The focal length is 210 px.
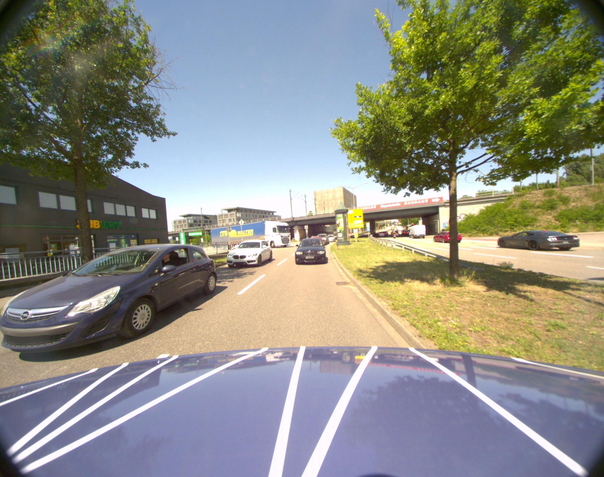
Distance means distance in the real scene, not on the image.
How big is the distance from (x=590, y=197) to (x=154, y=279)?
51.0 m

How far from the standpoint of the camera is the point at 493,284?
6002mm

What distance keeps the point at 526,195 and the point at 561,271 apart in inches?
1551

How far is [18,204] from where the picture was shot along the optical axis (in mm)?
12649

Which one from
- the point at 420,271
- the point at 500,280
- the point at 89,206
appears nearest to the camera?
the point at 500,280

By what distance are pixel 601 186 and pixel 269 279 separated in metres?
51.6

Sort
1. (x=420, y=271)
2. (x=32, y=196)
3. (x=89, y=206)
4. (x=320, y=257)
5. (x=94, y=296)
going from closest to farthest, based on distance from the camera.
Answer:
1. (x=94, y=296)
2. (x=420, y=271)
3. (x=320, y=257)
4. (x=32, y=196)
5. (x=89, y=206)

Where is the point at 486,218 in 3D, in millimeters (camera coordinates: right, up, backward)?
(29825, 3575, -34476)

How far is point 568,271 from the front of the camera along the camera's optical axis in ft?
26.3

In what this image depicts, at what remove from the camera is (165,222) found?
2630 centimetres

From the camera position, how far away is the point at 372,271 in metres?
8.47

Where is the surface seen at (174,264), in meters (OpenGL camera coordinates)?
(-3.03, -0.54, -5.00)

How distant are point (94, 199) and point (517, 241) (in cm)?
3294

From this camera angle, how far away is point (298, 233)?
205 feet

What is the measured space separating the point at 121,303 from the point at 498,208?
47.0 m

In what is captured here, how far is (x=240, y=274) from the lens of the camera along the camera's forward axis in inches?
392

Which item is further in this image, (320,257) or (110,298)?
(320,257)

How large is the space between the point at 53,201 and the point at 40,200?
28.6 inches

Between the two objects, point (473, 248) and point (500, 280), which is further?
point (473, 248)

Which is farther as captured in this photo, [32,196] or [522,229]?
[522,229]

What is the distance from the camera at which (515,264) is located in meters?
9.79

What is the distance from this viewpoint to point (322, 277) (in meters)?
8.60

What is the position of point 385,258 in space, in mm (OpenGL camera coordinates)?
(5037, -1075, -12923)
